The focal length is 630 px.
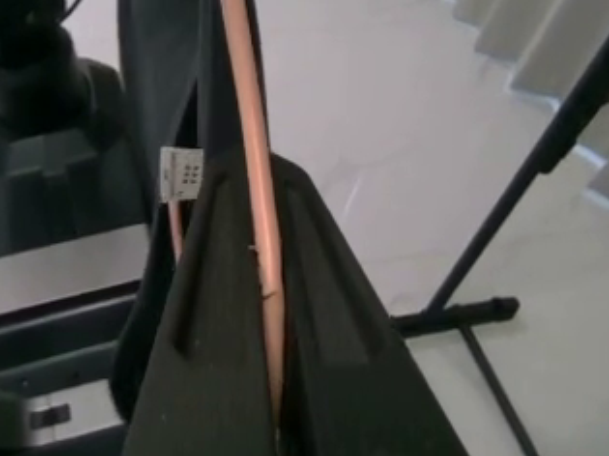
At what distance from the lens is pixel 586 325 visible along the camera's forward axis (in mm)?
1363

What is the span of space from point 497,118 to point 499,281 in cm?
50.9

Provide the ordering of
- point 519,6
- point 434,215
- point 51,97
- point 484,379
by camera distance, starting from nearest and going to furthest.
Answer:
point 51,97 < point 484,379 < point 434,215 < point 519,6

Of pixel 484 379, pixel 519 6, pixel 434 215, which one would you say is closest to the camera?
pixel 484 379

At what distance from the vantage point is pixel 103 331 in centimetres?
45.3

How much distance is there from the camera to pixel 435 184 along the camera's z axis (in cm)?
151.4

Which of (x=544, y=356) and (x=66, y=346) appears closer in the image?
(x=66, y=346)

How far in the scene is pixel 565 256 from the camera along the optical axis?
1467 millimetres

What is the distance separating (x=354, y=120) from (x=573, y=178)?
542mm

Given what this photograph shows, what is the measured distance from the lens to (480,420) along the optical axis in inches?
46.53

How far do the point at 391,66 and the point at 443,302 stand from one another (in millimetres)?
811

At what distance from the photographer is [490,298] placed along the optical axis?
1357 mm

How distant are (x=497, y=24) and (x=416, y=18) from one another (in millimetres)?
238

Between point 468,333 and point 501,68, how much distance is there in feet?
2.911

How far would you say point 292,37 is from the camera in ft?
5.768

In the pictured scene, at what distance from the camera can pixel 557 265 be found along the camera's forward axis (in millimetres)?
1447

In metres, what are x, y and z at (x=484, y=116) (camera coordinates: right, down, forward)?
(0.460, -0.292, 1.695)

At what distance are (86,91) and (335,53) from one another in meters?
1.299

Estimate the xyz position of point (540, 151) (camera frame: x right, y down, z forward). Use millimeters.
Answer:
(314, -105, 896)

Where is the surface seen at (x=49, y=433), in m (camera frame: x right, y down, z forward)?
(-0.169, 0.137, 0.399)

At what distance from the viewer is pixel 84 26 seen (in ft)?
5.261

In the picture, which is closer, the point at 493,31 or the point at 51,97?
the point at 51,97

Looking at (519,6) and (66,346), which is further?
(519,6)
